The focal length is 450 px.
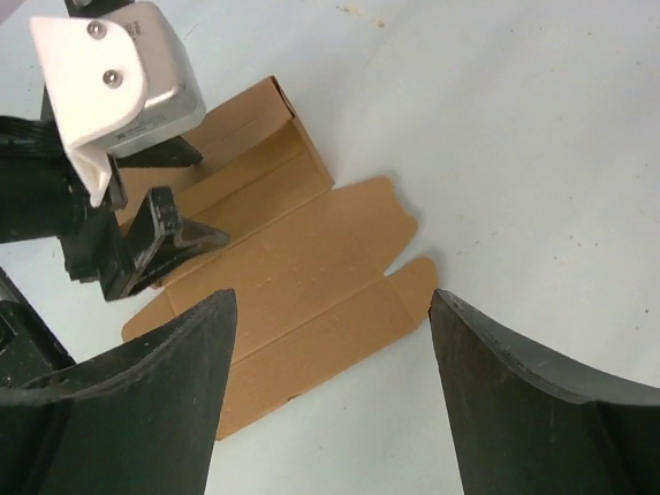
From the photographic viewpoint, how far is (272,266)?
0.39 meters

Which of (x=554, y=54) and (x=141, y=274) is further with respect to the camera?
(x=554, y=54)

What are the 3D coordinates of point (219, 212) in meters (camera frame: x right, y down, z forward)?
(-0.096, -0.031, 0.398)

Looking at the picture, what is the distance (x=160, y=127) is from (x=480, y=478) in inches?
6.53

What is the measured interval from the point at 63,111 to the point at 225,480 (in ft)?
0.97

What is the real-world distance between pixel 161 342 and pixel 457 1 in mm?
464

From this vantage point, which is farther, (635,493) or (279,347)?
(279,347)

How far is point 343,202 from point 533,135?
0.560 feet

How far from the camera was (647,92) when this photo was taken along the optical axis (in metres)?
0.38

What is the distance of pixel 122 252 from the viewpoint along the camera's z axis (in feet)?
0.79

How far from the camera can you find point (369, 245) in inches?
14.94

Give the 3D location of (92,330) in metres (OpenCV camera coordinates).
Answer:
(-0.217, 0.076, 0.421)

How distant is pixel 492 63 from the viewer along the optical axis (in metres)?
0.42

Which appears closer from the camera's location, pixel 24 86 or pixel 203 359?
pixel 203 359

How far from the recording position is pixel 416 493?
0.32m

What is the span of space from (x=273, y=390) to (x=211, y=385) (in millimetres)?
254

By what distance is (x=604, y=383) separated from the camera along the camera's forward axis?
0.243 feet

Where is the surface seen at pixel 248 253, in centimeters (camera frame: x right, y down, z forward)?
(-7.1, 0.5, 40.0)

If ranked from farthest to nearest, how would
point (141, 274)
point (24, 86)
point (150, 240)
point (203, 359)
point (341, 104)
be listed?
point (24, 86), point (341, 104), point (141, 274), point (150, 240), point (203, 359)

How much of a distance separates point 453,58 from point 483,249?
0.19 metres

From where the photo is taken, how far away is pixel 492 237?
0.36 m

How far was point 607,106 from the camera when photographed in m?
0.38

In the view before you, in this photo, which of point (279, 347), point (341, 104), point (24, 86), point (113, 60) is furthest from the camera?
point (24, 86)
